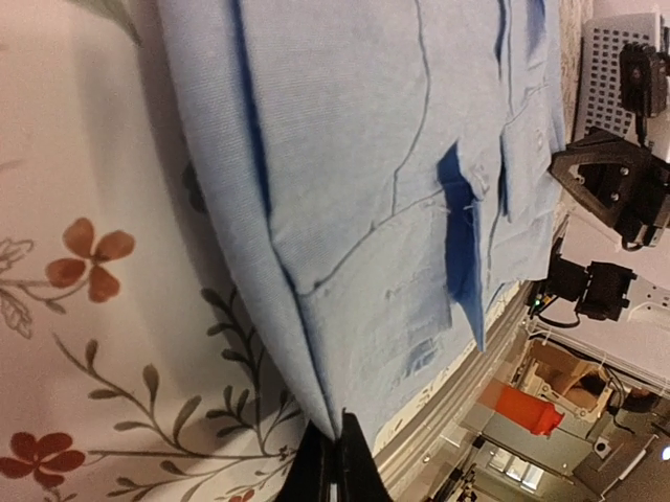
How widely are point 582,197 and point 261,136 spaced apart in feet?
0.812

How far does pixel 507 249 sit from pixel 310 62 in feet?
0.588

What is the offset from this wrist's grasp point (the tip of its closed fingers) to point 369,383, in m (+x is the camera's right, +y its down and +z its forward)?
(0.014, 0.001, 0.036)

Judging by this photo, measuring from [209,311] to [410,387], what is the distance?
0.428 ft

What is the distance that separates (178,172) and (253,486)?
4.30 inches

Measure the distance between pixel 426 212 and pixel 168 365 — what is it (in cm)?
9.0

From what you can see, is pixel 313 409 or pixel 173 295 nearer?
pixel 173 295

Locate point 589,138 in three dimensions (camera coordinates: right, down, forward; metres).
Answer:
(0.193, -0.081, 0.211)

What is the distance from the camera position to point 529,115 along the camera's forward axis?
0.161 meters

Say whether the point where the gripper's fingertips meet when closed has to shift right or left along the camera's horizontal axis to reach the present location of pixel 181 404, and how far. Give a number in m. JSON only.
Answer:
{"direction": "left", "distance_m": 0.035}

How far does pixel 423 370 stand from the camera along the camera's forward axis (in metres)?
0.170

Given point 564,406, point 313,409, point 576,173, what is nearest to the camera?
point 313,409

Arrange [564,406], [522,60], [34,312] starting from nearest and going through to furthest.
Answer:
[34,312]
[522,60]
[564,406]

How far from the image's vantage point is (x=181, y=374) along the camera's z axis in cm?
7.0

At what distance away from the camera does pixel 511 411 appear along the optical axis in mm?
760

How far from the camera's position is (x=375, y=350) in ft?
0.405

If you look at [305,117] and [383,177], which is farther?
[383,177]

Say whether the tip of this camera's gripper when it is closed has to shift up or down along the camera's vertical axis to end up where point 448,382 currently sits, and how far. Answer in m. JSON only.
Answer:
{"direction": "down", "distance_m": 0.051}

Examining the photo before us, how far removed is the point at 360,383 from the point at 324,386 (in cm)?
3.7

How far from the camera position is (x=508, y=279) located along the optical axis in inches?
8.68

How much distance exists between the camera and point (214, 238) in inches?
2.62

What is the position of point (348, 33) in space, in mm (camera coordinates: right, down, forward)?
(3, -44, 66)

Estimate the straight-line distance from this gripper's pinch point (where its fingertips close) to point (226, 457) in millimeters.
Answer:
33

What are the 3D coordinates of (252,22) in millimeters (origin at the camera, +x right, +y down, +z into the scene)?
(-13, -38, 51)

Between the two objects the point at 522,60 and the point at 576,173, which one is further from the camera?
the point at 576,173

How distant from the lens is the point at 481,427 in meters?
0.670

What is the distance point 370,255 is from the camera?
0.321 feet
